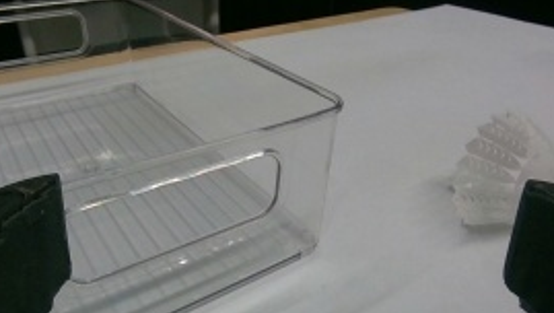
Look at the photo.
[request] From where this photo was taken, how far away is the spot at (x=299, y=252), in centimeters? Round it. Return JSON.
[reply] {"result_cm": 22}
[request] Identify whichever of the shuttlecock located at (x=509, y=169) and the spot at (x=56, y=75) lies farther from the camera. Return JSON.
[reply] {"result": "spot at (x=56, y=75)"}
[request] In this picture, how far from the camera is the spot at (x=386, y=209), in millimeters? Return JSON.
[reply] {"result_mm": 257}
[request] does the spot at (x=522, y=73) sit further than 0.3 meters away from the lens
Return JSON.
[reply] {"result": true}
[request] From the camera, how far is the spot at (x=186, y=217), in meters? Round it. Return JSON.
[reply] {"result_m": 0.24}
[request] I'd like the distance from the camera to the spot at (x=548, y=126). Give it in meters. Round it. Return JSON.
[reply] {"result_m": 0.36}
